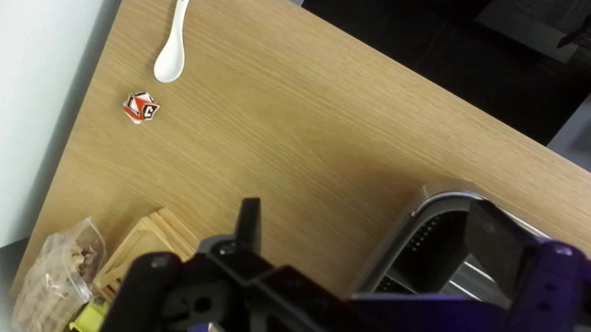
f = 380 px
**I need the actual distance from the white spoon near (172, 51) to the point at (198, 73), not the on-screen one. Round it.**
Approximately 5 centimetres

**Need the farther of the point at (275, 315) and the white spoon near (172, 51) from the camera.**
The white spoon near (172, 51)

**What's the distance to the point at (324, 250) from the camera position? Round it.**
Approximately 55 centimetres

**Please compare the point at (180, 190) and the point at (290, 309) and say which is nearer to the camera.**
The point at (290, 309)

**So which is further, the point at (198, 73) or the point at (452, 331)?**
The point at (198, 73)

**What's the distance between the point at (324, 250) and the point at (452, 331)? Round it.**
Approximately 48 centimetres

**What depth would a depth sensor at the camera report for the point at (55, 160)? Round it.**
Approximately 76 centimetres

